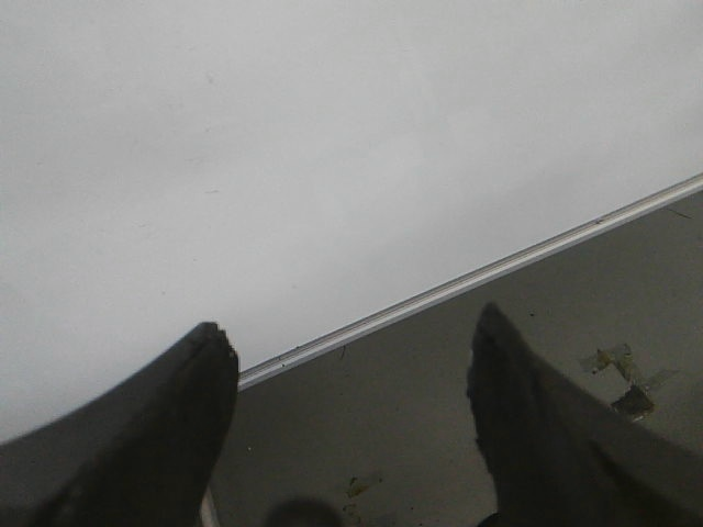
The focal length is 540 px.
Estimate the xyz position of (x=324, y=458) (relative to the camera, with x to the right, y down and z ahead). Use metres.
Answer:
(-0.057, 0.450, 1.112)

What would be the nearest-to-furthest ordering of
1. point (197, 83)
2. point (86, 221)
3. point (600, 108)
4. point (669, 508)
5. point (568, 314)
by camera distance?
point (669, 508), point (197, 83), point (86, 221), point (600, 108), point (568, 314)

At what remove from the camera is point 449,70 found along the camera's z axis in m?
0.334

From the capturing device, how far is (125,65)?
11.18 inches

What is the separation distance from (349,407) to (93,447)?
112.2 cm

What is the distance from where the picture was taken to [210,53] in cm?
29.2

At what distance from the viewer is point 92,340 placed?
0.376 m

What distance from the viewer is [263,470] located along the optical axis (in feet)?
3.665

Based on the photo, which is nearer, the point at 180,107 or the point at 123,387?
the point at 123,387

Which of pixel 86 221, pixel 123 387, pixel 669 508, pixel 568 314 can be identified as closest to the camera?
pixel 669 508

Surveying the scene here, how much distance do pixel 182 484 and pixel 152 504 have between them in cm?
1.1

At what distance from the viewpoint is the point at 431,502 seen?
3.442 ft

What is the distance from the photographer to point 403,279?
42.5 centimetres

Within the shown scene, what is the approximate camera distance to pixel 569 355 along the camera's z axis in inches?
43.44

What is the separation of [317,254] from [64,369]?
19.6cm

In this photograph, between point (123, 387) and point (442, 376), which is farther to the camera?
point (442, 376)

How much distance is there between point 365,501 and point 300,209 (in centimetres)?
89.0

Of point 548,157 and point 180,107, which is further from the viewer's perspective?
point 548,157

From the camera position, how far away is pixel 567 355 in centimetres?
110.4

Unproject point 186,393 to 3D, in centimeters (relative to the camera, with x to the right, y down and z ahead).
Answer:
(-2.9, 2.7, 9.4)

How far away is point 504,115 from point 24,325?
34.5cm

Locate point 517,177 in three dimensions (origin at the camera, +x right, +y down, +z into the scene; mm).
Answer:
(121, -45, 396)

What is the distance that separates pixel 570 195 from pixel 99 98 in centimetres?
33.4
